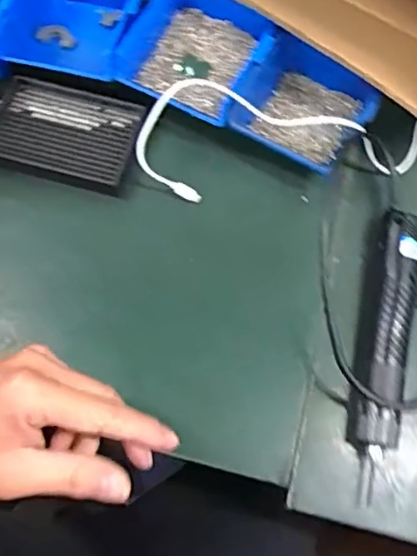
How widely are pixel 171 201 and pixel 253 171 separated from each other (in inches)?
3.35

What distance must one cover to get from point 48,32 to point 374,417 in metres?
0.491

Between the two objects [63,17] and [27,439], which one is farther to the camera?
[63,17]

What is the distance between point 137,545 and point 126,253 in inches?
13.67

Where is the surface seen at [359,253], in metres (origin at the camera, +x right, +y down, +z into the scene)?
(0.140, -0.023, 0.515)

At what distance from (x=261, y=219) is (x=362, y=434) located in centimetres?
21.4

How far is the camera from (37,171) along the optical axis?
544mm

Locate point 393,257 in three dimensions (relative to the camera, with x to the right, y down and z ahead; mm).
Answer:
(159, -18, 480)

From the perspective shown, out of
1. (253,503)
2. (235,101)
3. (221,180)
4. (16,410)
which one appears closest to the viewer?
(16,410)

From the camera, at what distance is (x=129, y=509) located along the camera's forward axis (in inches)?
26.79

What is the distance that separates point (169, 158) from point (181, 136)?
0.027 meters

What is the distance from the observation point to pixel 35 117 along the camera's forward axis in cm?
56.4

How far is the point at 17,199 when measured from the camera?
0.542 m

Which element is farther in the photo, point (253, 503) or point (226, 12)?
point (253, 503)

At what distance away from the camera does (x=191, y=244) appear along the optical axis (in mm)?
535

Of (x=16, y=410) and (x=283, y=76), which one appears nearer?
(x=16, y=410)

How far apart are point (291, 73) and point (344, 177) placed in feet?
0.410

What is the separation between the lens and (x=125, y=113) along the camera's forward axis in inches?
21.74

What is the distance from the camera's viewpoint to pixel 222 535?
649 mm

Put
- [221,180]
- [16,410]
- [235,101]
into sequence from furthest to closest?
1. [221,180]
2. [235,101]
3. [16,410]

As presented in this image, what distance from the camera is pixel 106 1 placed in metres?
0.586

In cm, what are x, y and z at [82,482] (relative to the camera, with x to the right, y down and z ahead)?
(-7.2, 11.7, 33.6)

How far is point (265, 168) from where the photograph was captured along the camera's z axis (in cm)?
54.6
